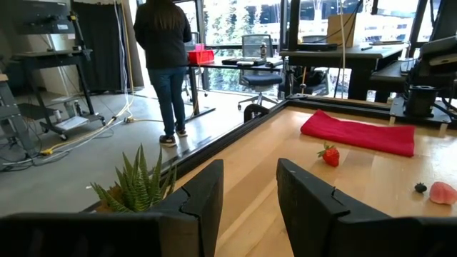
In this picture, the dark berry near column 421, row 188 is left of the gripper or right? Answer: right
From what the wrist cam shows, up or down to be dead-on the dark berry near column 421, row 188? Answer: down
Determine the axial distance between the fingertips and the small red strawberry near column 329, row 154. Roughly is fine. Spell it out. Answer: twelve inches
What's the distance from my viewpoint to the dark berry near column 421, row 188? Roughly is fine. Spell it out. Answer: fifteen inches
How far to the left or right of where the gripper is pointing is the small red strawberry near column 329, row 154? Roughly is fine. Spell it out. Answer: seven inches to the right
